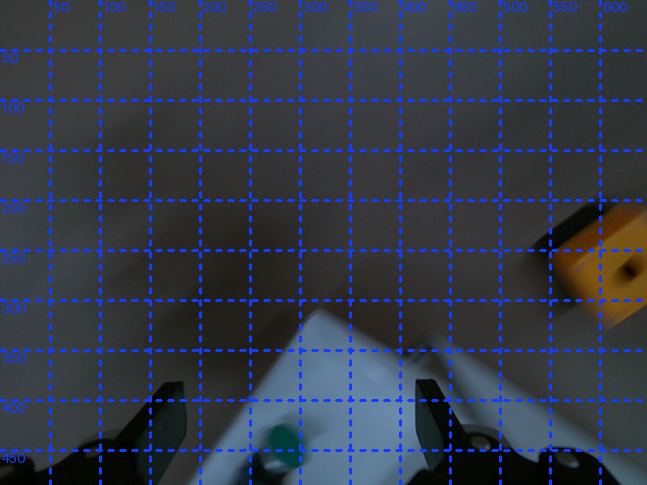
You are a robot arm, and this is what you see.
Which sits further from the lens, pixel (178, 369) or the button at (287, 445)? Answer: pixel (178, 369)
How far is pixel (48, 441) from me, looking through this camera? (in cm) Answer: 42.2
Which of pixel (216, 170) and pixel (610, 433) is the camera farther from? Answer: pixel (610, 433)
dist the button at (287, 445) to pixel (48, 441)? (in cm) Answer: 31.5
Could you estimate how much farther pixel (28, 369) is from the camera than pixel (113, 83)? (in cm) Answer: 6.4
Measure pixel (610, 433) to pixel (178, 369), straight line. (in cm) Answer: 50.0
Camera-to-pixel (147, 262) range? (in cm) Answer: 37.7
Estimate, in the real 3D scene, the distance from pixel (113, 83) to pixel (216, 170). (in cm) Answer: 11.2
